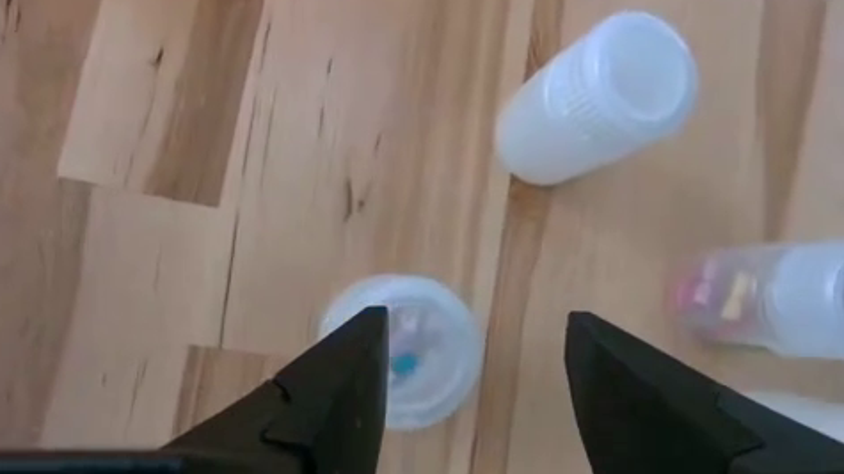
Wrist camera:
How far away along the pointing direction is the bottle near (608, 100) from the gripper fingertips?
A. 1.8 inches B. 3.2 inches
A
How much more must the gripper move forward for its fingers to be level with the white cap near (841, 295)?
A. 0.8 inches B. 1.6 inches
B
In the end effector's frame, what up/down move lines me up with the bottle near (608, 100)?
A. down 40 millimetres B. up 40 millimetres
B
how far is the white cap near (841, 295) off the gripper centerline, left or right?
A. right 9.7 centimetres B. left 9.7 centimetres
A
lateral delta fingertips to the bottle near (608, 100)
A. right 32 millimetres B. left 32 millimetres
A
